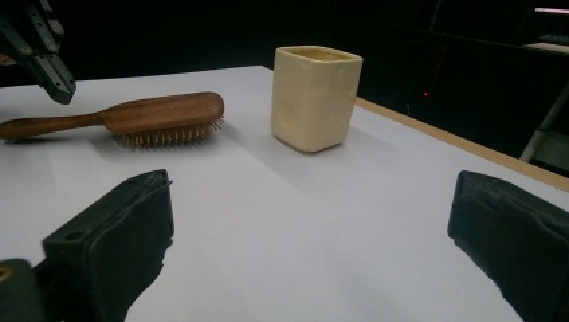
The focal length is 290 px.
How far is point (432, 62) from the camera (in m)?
1.855
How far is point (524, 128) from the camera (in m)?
1.358
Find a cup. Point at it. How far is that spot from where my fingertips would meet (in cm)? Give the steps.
Where the fingertips would meet: at (306, 183), depth ≈ 11.2 cm
Cup: at (313, 97), depth ≈ 31.1 cm
Ahead = object depth − fingertip depth = 31.1 − 11.2 = 19.9 cm
Right of the fingertips ≈ 2.3 cm
Down from the fingertips ≈ -7.7 cm
Distance = √(ahead² + right² + down²) = √(19.9² + 2.3² + (-7.7)²) = 21.5 cm
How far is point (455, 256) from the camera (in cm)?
22.6
